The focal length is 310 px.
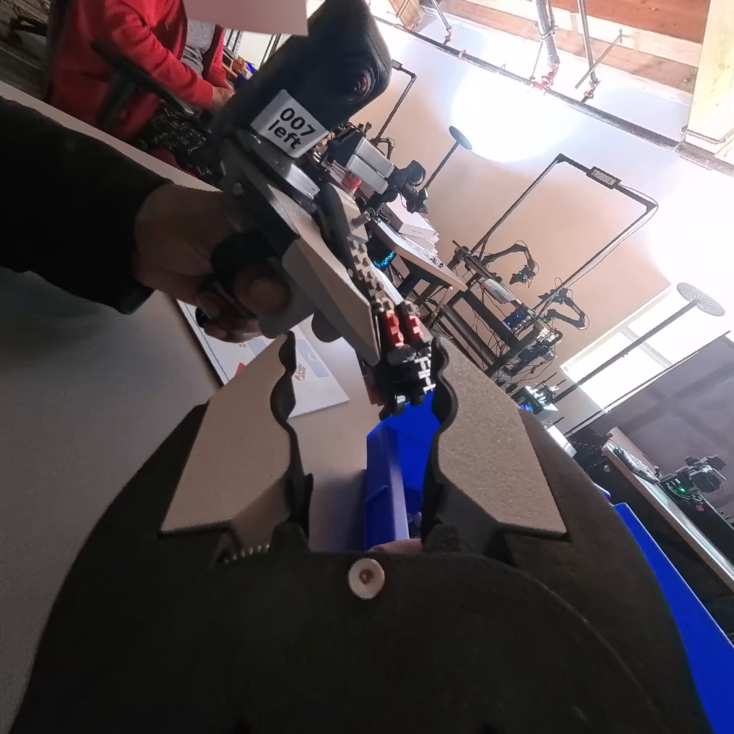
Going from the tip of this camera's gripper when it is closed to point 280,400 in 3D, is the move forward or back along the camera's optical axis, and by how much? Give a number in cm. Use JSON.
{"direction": "back", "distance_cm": 5.5}

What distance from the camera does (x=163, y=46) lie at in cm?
86.3

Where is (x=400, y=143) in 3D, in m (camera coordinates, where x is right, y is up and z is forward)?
(0.513, 3.396, 4.672)

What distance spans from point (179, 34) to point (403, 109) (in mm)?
4729

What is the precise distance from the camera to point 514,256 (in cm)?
369.9

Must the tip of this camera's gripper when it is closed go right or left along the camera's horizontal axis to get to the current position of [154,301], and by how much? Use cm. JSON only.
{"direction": "left", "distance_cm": 17.6}

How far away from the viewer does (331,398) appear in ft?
1.029

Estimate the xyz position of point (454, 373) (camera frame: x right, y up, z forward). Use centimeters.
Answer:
(3.1, -0.2, 10.8)

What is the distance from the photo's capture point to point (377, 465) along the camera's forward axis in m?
0.230

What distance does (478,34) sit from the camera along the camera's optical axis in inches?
159.88

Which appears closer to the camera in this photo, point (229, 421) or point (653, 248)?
point (229, 421)

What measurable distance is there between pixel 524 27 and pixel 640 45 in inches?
58.81

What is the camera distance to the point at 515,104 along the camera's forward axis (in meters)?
3.743

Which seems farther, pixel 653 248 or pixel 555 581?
pixel 653 248

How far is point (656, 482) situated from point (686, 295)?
79.93 inches

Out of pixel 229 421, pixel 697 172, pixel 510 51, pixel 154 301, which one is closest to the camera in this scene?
pixel 229 421

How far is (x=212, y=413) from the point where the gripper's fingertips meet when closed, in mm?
83

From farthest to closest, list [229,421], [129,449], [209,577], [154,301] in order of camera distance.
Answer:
[154,301] > [129,449] > [229,421] > [209,577]

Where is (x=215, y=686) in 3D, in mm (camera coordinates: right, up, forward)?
(-20, -41, 40)

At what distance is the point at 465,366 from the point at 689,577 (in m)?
3.755

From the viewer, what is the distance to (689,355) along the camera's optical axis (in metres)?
2.566

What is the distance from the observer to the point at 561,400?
3248 mm

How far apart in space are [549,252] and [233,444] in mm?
4176

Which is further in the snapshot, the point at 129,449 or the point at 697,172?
the point at 697,172

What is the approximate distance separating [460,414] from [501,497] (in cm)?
2.7

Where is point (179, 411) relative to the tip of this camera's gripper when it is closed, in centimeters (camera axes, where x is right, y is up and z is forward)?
(-12.3, -4.5, 5.2)

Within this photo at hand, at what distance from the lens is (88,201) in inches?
6.58
